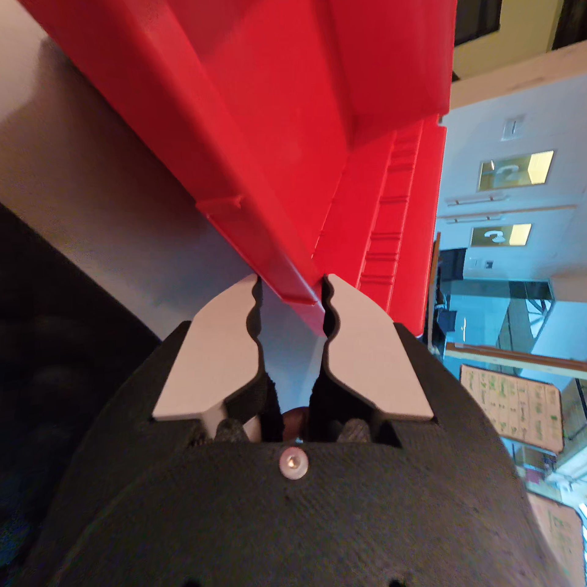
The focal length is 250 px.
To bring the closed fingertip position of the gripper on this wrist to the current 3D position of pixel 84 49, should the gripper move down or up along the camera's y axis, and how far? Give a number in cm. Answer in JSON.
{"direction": "up", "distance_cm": 4.8}

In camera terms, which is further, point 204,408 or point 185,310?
point 185,310

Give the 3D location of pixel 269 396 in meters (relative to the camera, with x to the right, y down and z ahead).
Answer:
(-0.016, 0.069, 0.166)

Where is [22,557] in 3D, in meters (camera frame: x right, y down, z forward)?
(-0.073, 0.071, 0.066)

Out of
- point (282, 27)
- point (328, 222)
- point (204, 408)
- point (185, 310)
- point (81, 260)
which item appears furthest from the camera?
point (328, 222)

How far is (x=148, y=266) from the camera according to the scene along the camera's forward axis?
109 mm

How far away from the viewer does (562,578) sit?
0.131 ft

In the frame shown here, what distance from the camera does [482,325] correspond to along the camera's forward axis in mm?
4949

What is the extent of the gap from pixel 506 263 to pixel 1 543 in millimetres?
6122

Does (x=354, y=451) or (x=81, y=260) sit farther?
(x=81, y=260)

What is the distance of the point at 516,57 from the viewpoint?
12.737ft

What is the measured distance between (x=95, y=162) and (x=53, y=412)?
0.276 ft

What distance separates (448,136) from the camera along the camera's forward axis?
3.69 meters

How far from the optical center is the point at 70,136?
83 millimetres

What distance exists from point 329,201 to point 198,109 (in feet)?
0.59

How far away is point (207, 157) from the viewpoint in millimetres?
73

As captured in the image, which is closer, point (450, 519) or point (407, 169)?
point (450, 519)

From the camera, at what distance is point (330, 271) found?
196 mm

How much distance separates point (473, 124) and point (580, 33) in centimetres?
250.8

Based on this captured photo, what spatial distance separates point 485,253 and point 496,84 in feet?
8.49

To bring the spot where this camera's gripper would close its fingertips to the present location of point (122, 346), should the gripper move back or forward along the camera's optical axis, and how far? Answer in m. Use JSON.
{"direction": "back", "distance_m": 0.060}

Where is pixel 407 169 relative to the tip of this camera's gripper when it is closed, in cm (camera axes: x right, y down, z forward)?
(10.4, -10.5, 8.1)

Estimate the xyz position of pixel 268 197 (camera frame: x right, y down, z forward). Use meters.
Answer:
(-0.009, -0.036, 0.093)

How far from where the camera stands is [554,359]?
3.46 metres

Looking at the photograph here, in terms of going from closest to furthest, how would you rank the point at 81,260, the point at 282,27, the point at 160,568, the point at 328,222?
the point at 160,568
the point at 81,260
the point at 282,27
the point at 328,222

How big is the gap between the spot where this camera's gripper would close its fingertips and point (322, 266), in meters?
0.06

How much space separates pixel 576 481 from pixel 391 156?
26.776 feet
